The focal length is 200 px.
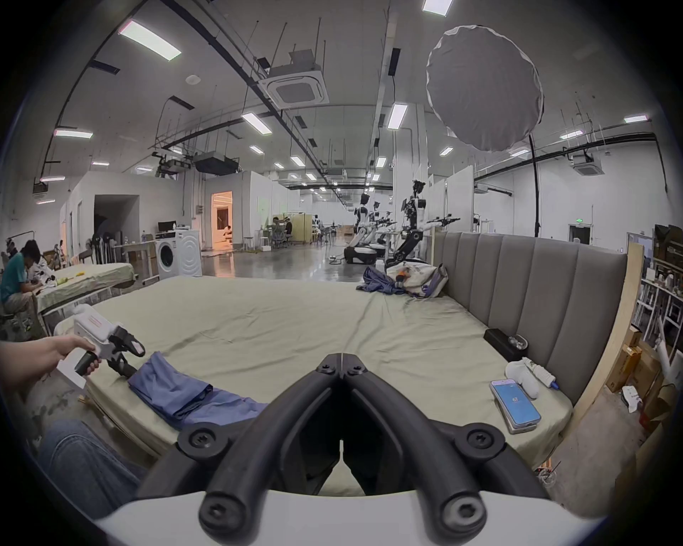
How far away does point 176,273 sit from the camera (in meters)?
2.454

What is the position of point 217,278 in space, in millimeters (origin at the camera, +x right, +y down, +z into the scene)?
(-883, 33, 1267)

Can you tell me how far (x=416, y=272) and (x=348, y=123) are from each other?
24.936ft

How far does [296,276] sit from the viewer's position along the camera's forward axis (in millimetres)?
3533

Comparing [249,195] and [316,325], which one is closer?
[316,325]

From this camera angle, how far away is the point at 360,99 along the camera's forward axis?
15.838ft

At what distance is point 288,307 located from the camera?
84.3cm

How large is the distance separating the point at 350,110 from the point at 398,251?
19.337 feet

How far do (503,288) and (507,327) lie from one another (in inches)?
5.37

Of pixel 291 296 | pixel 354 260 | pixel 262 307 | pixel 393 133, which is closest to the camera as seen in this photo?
pixel 262 307

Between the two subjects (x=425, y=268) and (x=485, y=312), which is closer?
(x=485, y=312)

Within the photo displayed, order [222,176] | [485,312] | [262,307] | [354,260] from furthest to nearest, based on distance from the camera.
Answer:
1. [222,176]
2. [354,260]
3. [262,307]
4. [485,312]

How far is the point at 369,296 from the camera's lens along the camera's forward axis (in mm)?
1007

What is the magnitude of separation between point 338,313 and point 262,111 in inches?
232.21

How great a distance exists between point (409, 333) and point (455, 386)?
269 millimetres

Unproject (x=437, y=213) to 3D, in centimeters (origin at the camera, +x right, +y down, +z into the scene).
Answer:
(188.1, -117.6, 356.9)

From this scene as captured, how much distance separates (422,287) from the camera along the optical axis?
3.314ft

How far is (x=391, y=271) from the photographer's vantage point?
3.977ft

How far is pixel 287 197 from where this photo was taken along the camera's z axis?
7772 mm

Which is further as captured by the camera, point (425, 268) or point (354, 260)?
point (354, 260)

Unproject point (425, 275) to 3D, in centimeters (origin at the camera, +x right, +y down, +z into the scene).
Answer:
(45.9, 1.2, 104.0)

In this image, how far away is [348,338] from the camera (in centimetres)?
61.3

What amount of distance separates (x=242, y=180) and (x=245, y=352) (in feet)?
25.707
